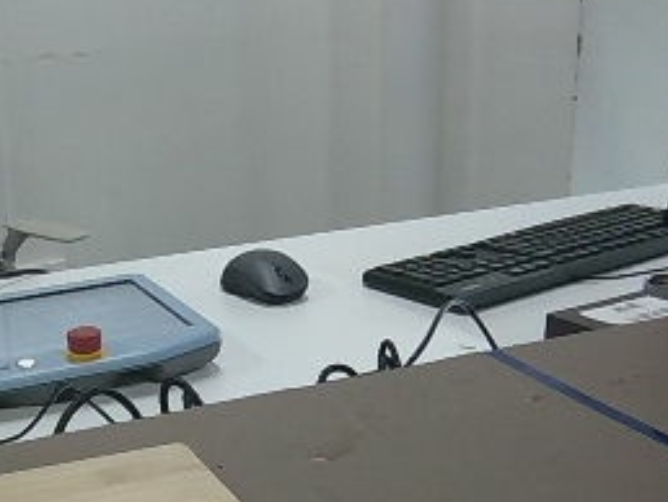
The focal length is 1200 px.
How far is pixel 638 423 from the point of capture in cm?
64.7

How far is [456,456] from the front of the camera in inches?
23.66

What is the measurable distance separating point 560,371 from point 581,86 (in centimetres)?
171.6

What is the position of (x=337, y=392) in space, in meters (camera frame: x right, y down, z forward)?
(0.002, 0.080, 0.687)

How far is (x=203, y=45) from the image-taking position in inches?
106.44

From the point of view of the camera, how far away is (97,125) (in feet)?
8.576

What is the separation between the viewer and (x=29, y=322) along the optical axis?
3.464 feet

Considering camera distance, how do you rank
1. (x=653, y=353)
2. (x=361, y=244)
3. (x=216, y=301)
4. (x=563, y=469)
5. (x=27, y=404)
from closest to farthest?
(x=563, y=469)
(x=653, y=353)
(x=27, y=404)
(x=216, y=301)
(x=361, y=244)

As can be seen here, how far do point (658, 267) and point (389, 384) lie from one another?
69.6 centimetres

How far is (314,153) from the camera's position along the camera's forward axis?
9.534 ft

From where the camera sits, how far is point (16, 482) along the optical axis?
0.526 metres

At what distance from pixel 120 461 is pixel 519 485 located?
0.617 ft

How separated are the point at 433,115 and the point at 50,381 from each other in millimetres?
1882

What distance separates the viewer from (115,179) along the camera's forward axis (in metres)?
2.664

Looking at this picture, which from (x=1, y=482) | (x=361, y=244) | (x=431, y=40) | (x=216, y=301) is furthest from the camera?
(x=431, y=40)

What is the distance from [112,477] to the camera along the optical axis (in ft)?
1.751

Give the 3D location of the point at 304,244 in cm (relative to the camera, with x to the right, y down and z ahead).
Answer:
(-3.6, -0.7, 143.4)

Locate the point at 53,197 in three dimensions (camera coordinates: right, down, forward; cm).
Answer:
(-60.9, -11.7, 259.8)

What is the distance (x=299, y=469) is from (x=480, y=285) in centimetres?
64.1

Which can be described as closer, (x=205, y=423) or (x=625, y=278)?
(x=205, y=423)

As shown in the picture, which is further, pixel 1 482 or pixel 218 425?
pixel 218 425

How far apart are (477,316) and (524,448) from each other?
0.499 metres
